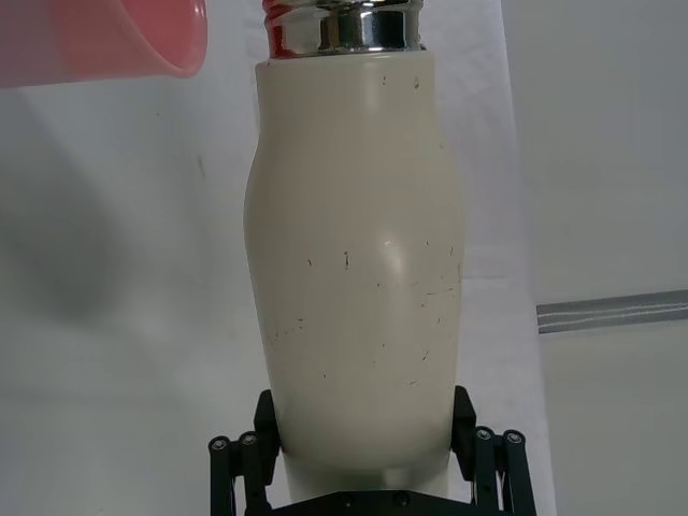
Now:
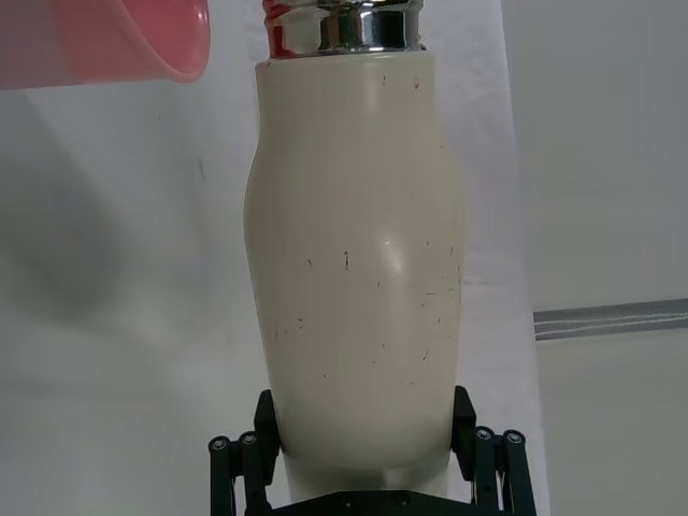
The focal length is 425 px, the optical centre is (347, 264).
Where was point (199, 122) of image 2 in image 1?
[197, 119]
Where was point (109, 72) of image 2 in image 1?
[104, 69]
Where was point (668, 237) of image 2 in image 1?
[670, 228]
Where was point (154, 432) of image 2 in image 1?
[157, 432]
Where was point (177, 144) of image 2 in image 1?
[176, 142]
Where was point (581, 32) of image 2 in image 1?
[581, 23]
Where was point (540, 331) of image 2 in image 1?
[543, 323]
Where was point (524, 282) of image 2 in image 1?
[526, 275]
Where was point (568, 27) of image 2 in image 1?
[568, 18]
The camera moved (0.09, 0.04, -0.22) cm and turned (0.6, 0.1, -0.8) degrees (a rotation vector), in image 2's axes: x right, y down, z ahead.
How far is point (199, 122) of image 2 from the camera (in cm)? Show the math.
Same point in image 1: (197, 119)
Lens distortion: small
With the camera's turn undone = (197, 119) rotated by (-0.6, -0.1, 0.8) degrees = (199, 122)
Shift in x = 199 − 199 = 0 px, too small to triangulate
Depth ≈ 34.0 cm
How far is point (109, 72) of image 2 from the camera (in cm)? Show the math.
Same point in image 1: (104, 69)
Lens distortion: small
With the camera's turn undone = (104, 69) rotated by (-0.6, -0.1, 0.8) degrees = (107, 71)
Shift in x = 107 − 109 = -2 px, too small to triangulate
Depth ≈ 11.8 cm
